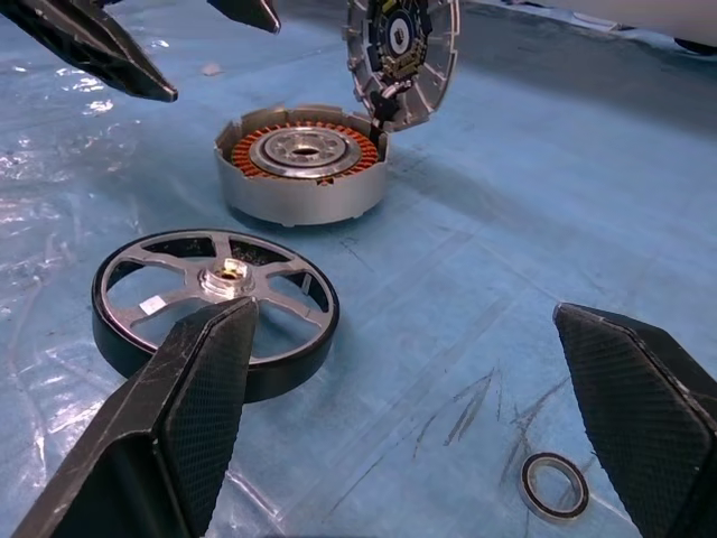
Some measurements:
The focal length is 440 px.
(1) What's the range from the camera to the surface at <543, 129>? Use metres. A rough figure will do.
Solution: 0.33 metres
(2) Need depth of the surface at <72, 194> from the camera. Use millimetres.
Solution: 253 millimetres
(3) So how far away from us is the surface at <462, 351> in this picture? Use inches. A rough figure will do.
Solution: 7 inches
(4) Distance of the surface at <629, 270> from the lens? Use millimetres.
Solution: 214 millimetres
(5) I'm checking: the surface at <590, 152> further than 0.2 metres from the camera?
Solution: Yes
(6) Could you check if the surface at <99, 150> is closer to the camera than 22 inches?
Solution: Yes
